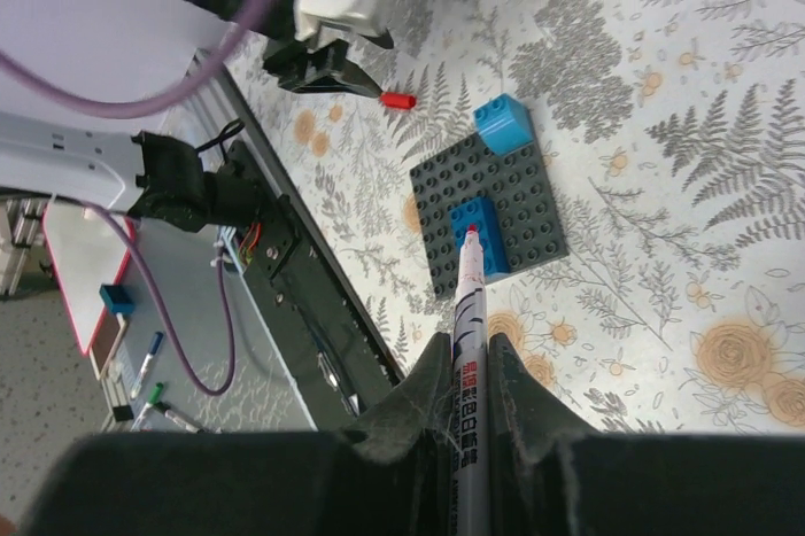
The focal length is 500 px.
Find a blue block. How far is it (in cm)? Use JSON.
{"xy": [501, 117], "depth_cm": 37.7}
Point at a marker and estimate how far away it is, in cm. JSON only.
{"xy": [139, 381], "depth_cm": 79.0}
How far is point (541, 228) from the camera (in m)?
0.382
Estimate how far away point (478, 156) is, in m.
0.420
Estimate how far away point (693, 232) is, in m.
0.331
